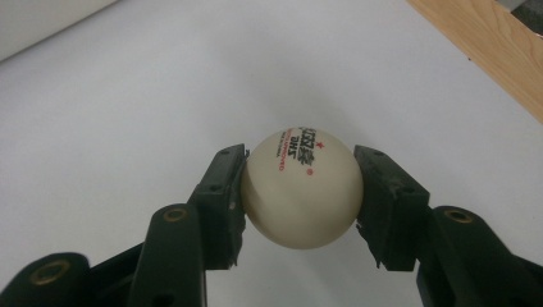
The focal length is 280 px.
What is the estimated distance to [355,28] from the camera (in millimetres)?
238

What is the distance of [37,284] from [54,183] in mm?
170

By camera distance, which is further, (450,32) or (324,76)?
(450,32)

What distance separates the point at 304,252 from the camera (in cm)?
18.8

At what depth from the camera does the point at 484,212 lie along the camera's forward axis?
20.3 centimetres

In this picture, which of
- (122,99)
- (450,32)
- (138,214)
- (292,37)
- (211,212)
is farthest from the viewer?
(450,32)

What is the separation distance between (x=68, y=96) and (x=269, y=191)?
0.208 metres

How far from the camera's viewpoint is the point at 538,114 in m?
0.236

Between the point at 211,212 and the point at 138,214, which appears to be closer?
the point at 211,212

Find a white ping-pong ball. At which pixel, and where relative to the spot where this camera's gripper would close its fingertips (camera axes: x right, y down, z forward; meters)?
(301,192), offset (-0.001, 0.003, -0.042)

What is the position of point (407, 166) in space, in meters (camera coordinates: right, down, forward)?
(0.103, 0.010, 0.208)

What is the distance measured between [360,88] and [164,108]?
154 mm

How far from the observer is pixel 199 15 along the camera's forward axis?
23.1cm

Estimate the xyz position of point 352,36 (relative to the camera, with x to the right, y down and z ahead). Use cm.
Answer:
(7.0, -9.9, 23.6)

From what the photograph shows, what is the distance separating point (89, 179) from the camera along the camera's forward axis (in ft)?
0.630

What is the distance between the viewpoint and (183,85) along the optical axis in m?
0.215

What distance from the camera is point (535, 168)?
214mm

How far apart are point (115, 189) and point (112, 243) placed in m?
0.036
